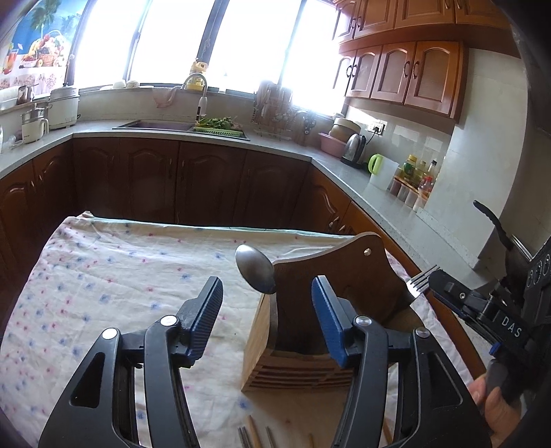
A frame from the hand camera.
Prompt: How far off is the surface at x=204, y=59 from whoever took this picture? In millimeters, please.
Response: Roughly 1247 millimeters from the viewpoint.

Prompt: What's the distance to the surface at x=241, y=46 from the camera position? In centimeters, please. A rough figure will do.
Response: Somewhere near 125 centimeters.

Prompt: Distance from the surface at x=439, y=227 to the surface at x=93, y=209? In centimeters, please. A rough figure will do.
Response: It's about 184 centimeters.

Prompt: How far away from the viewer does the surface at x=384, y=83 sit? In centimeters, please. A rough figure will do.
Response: It's 87 centimeters away.

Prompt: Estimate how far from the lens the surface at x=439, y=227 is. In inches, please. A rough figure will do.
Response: Looks like 25 inches.

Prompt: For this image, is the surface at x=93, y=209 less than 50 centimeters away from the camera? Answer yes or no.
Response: No.

